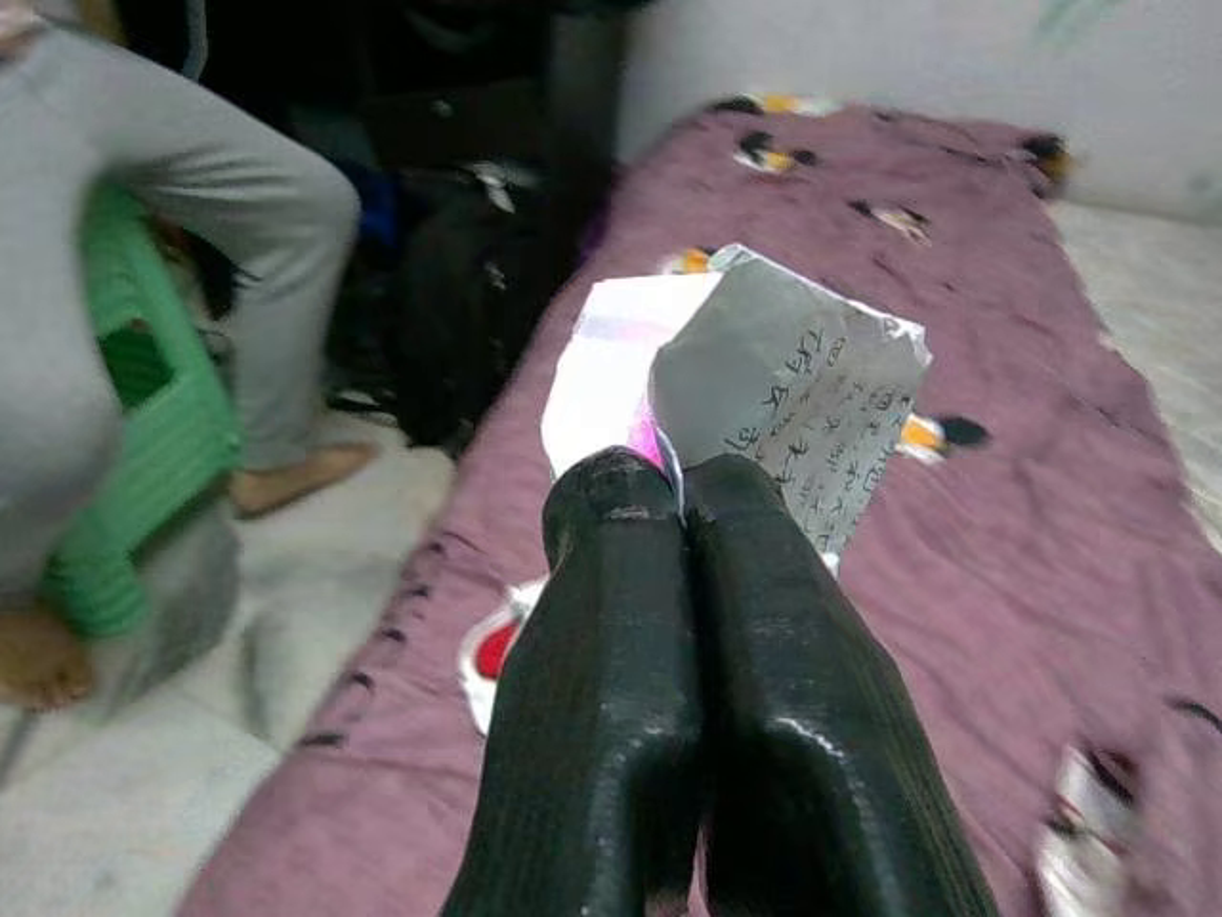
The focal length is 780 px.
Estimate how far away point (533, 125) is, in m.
1.074
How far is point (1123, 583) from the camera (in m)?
0.568
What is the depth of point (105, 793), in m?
0.859
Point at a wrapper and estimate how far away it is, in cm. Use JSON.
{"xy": [764, 392], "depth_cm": 12.2}
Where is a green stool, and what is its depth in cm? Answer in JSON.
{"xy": [144, 461], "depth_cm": 90.7}
